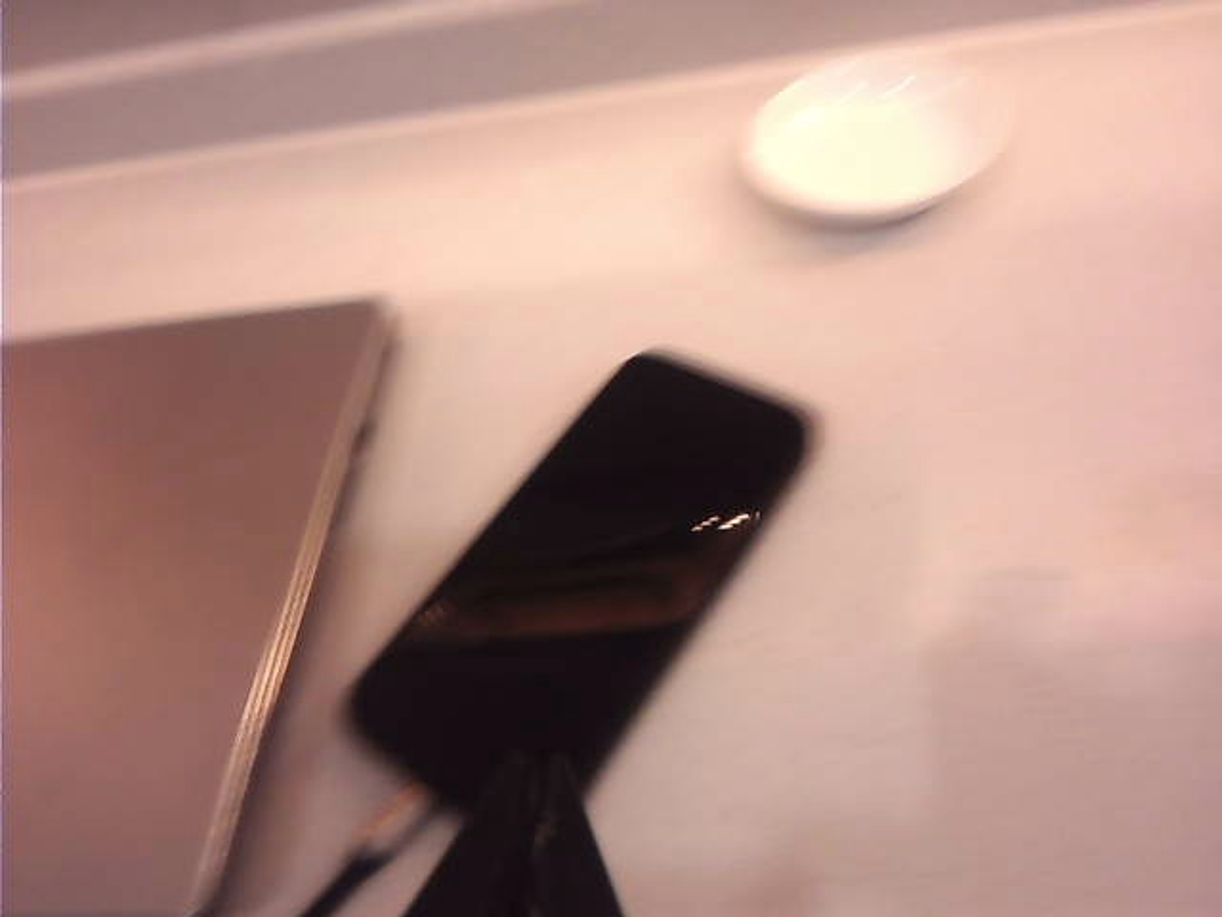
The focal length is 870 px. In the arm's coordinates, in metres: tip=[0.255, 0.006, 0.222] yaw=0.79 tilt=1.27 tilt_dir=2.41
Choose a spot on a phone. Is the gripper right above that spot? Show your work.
Phone: at (541, 640)
Where the gripper would land: below the image
Gap right in the image ≈ -0.039 m
Gap up in the image ≈ 0.094 m
Image right, in the arm's axes = (cos(yaw), sin(yaw)) = (cos(0.79), sin(0.79)) = (0.704, 0.710)
Image up, in the arm's axes = (-sin(yaw), cos(yaw)) = (-0.710, 0.704)
Move = gap right · image right + gap up · image up = -0.039 · (0.704, 0.710) + 0.094 · (-0.710, 0.704) = (-0.094, 0.038) m
New position = tip + move = (0.255, 0.006) + (-0.094, 0.038) = (0.161, 0.044) m
Distance to move = √((-0.094)² + 0.038²) = 0.101 m
Lined up (within 0.02 m)? 0.101 ≥ 0.02, so no
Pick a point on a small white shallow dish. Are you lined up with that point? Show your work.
Small white shallow dish: at (871, 138)
Where the gripper would land: below the image
Gap right in the image ≈ 0.093 m
Gap up in the image ≈ 0.325 m
Image right, in the arm's axes = (cos(yaw), sin(yaw)) = (cos(0.79), sin(0.79)) = (0.704, 0.710)
Image up, in the arm's axes = (-sin(yaw), cos(yaw)) = (-0.710, 0.704)
Move = gap right · image right + gap up · image up = 0.093 · (0.704, 0.710) + 0.325 · (-0.710, 0.704) = (-0.165, 0.295) m
New position = tip + move = (0.255, 0.006) + (-0.165, 0.295) = (0.090, 0.301) m
Distance to move = √((-0.165)² + 0.295²) = 0.338 m
Lined up (within 0.02 m)? 0.338 ≥ 0.02, so no
